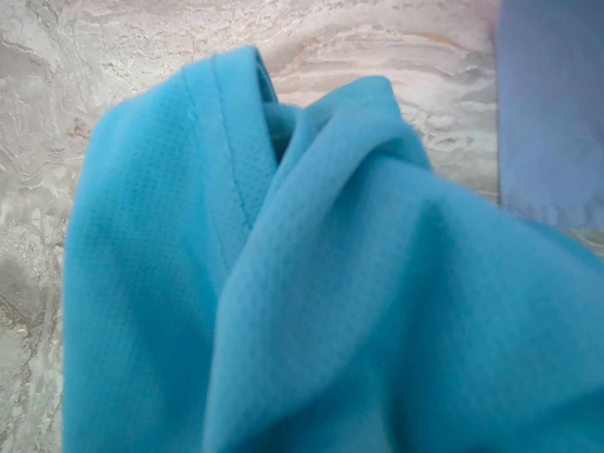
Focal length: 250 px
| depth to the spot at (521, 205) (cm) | 9.4 |
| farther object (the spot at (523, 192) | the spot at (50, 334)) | spot at (50, 334) |
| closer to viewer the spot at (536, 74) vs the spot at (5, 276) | spot at (536, 74) |
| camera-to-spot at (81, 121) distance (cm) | 18.2 |
